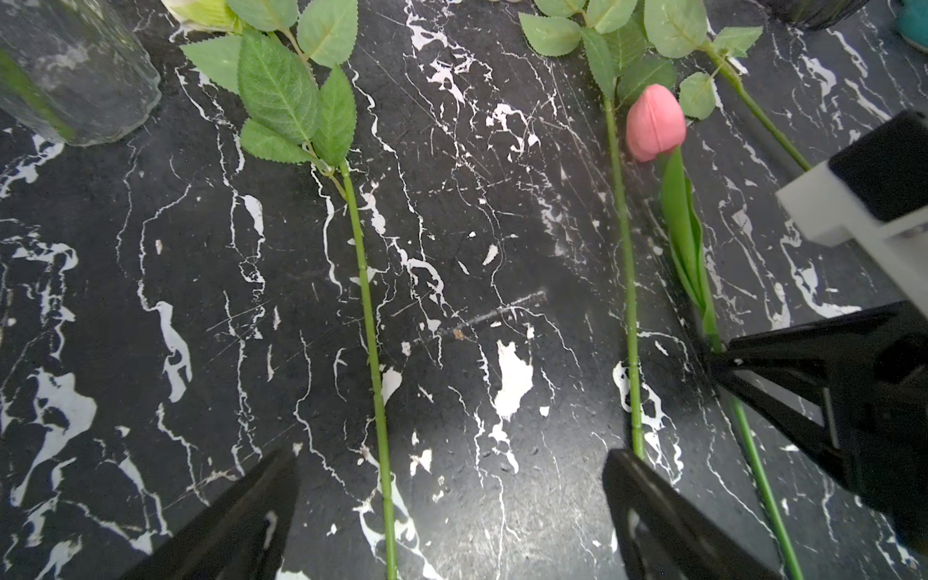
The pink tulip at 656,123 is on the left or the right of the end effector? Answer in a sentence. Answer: To reach the pink tulip at 656,123, the hand has to go right.
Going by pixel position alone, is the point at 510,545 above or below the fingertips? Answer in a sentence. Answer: The point at 510,545 appears below the fingertips in the image.
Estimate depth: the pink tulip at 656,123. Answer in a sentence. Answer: In this image, the depth of the pink tulip at 656,123 is roughly 224 mm.
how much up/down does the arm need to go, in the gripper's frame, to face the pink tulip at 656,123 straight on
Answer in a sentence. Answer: In the eye-in-hand camera, the up/down gap between the gripper's aim and the pink tulip at 656,123 is 79 mm up.
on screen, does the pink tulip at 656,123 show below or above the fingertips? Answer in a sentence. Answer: In the picture, the pink tulip at 656,123 is above the fingertips.
